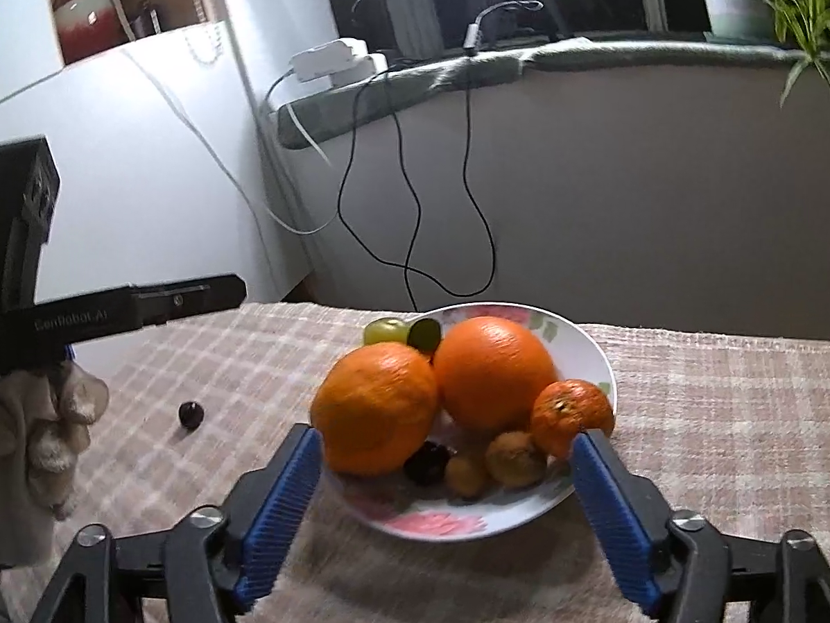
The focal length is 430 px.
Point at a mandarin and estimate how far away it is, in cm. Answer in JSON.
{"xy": [573, 415], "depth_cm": 17.6}
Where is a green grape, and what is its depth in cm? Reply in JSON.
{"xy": [385, 330], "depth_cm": 27.0}
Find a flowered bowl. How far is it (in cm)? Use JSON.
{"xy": [441, 526], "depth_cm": 18.1}
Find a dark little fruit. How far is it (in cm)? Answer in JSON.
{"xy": [191, 413], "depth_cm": 31.4}
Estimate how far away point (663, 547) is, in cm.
6.8
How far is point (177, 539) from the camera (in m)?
0.064
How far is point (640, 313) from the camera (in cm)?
59.6
